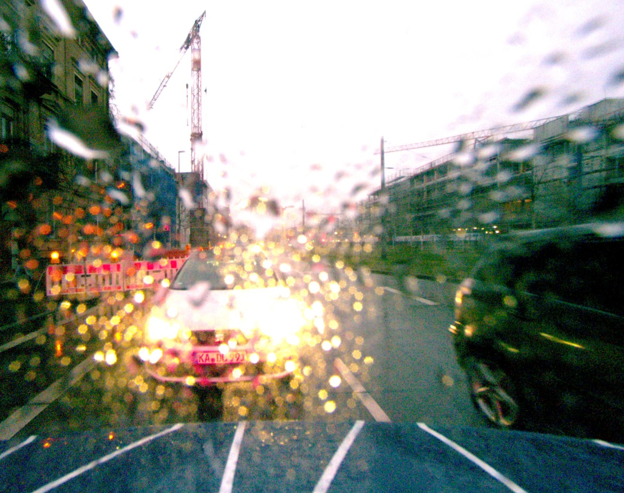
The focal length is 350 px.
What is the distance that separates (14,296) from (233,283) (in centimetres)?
798

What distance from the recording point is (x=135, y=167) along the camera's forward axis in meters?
22.3

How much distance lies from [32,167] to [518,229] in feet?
204

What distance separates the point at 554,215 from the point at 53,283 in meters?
67.7

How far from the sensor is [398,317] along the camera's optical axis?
7.79 m

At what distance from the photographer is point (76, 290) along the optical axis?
9.35 m

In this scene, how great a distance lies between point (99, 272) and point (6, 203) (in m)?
7.40

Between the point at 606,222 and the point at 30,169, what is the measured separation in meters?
63.6

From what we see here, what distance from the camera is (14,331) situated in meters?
6.03

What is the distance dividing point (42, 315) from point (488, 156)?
8992 centimetres

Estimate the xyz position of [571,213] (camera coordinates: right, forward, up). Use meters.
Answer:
(35.97, 58.78, 4.78)

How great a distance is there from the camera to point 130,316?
33.0ft

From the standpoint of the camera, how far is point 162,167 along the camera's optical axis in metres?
30.9

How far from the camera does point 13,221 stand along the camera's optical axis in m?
12.8

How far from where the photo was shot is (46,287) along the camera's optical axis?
949 cm

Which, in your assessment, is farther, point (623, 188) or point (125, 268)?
point (623, 188)

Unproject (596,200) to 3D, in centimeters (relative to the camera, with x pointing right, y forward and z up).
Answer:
(3491, 5258, 576)

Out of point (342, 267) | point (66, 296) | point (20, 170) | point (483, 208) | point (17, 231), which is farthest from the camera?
point (483, 208)

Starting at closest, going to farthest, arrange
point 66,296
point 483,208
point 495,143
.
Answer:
point 66,296, point 495,143, point 483,208

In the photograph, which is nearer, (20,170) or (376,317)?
(376,317)

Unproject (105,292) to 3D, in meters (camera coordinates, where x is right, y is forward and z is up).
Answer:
(-6.40, 9.72, -1.44)

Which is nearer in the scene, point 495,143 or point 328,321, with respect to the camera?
point 328,321

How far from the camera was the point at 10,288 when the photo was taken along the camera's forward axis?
10154mm
